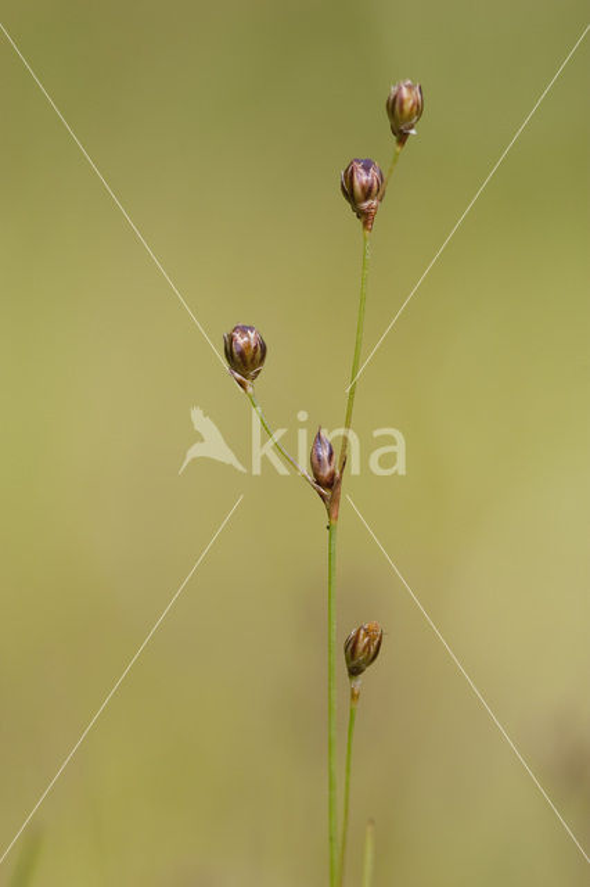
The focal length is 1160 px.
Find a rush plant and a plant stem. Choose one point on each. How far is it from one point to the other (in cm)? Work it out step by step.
Rush plant: at (330, 469), depth ≈ 8.5 cm
Plant stem: at (334, 582), depth ≈ 7.9 cm
Offset in the image plane ≈ 0.8 cm
Depth offset = 8.5 − 7.9 = 0.6 cm
Distance = √(offset in the image plane² + depth offset²) = √(0.8² + 0.6²) = 1.0 cm
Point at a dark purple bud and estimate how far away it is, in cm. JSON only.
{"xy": [323, 460], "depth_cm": 8.5}
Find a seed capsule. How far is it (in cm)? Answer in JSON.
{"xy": [363, 189], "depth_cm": 9.1}
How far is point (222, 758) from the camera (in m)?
0.13
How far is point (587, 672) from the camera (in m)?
0.14
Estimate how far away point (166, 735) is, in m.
0.13
